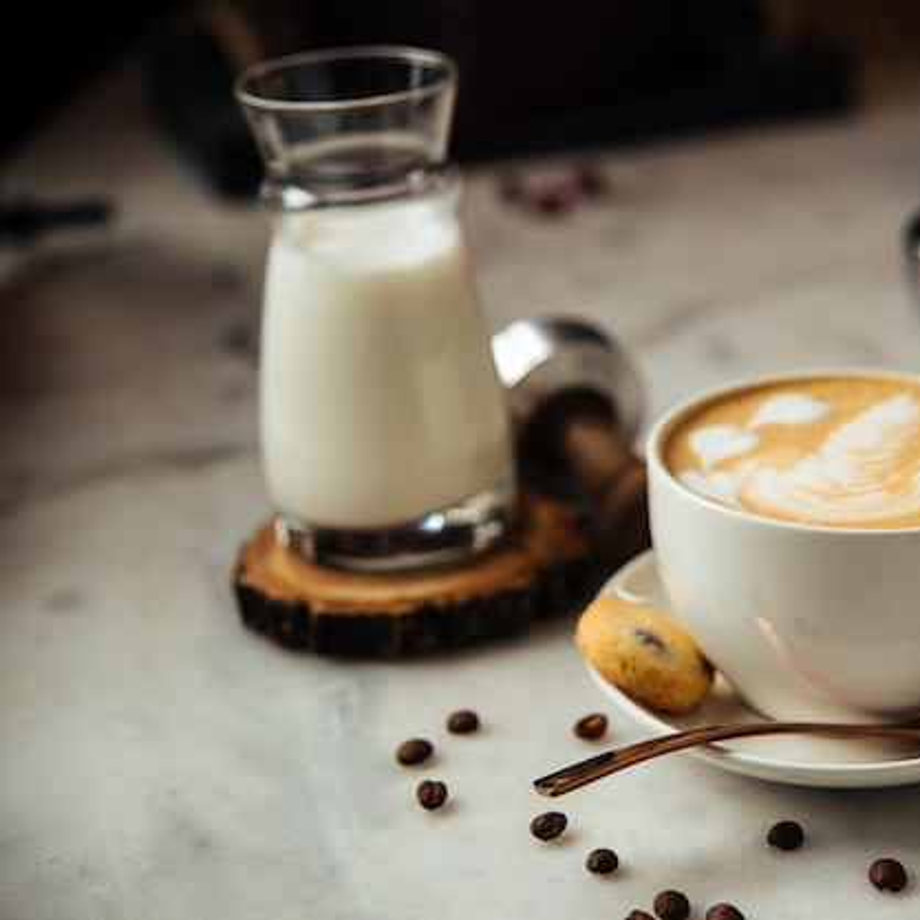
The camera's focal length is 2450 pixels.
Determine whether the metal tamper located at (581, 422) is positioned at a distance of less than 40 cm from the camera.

no

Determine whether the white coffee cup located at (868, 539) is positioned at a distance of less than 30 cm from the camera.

no

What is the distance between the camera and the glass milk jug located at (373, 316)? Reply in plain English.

The camera sees the glass milk jug located at (373, 316) at a depth of 67.3 cm.

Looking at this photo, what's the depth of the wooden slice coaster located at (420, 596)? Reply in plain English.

From the lens, the wooden slice coaster located at (420, 596) is about 68.1 cm away.

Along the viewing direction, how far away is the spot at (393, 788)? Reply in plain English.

The distance between the lens and the spot at (393, 788) is 62.6 cm.

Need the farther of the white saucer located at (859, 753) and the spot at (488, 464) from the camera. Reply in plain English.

As for the white saucer located at (859, 753) and the spot at (488, 464), the farther away is the spot at (488, 464).

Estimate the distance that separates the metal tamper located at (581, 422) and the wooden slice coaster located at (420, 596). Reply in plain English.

Between the metal tamper located at (581, 422) and the wooden slice coaster located at (420, 596), the distance is 9.4 cm.

